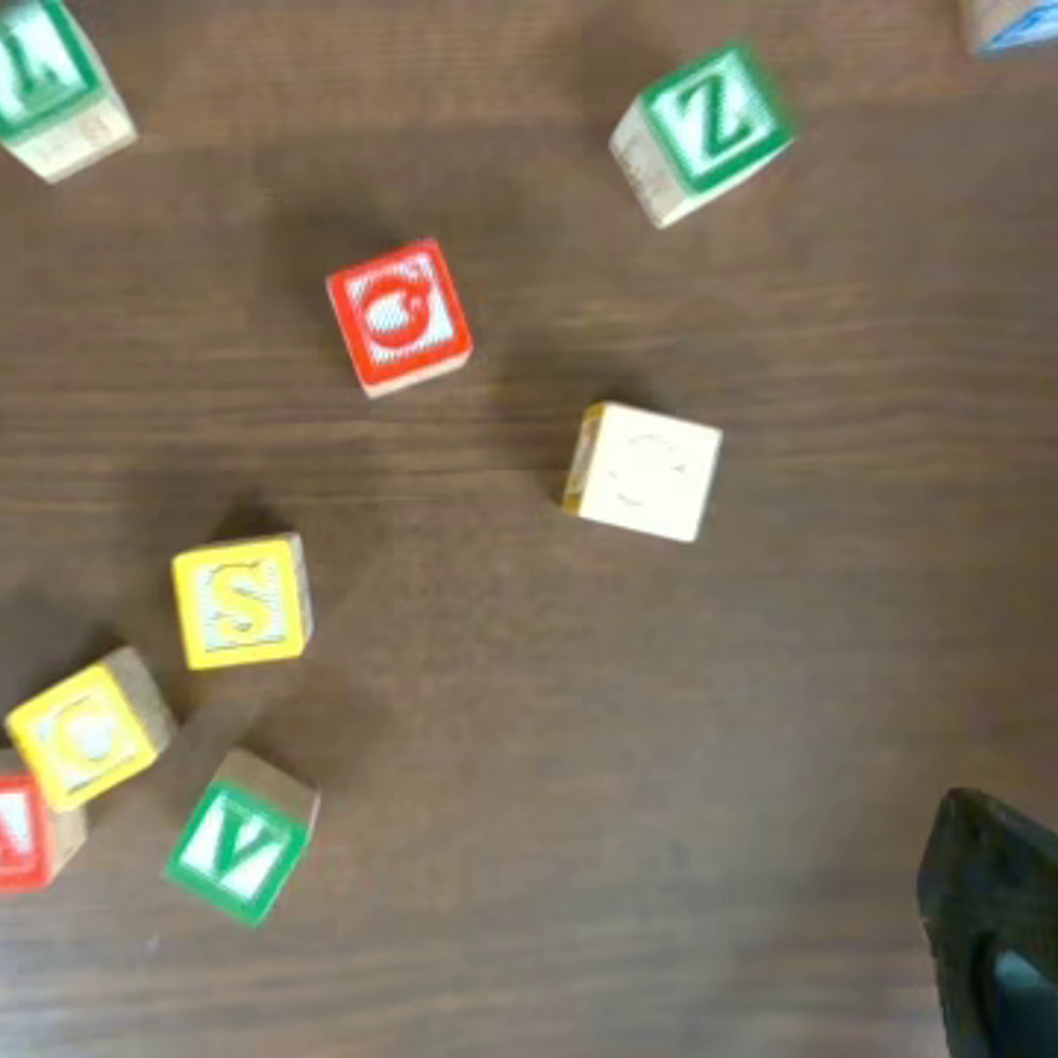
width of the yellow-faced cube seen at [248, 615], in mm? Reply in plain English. The estimated width of the yellow-faced cube seen at [248, 615] is 33 millimetres.
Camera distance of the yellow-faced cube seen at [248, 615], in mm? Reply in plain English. The photo places the yellow-faced cube seen at [248, 615] at a depth of 250 millimetres.
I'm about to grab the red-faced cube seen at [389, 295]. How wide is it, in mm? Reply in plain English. A gripper closing on the red-faced cube seen at [389, 295] needs an opening of about 31 millimetres.
